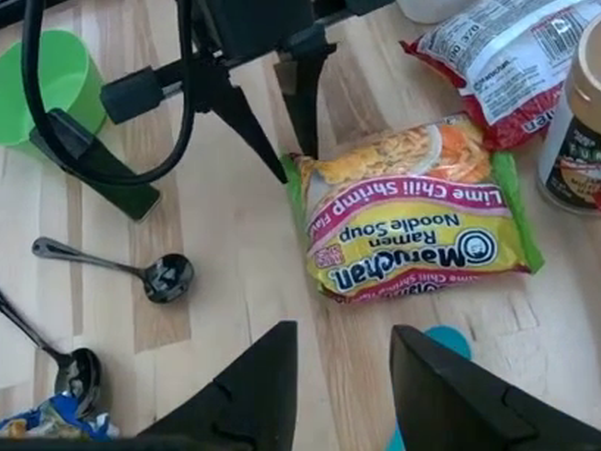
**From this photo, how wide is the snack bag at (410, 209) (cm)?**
The span of the snack bag at (410, 209) from edge to edge is 12.7 cm.

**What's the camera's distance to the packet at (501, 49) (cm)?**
Along the camera's viewing axis, the packet at (501, 49) is 29.4 cm out.

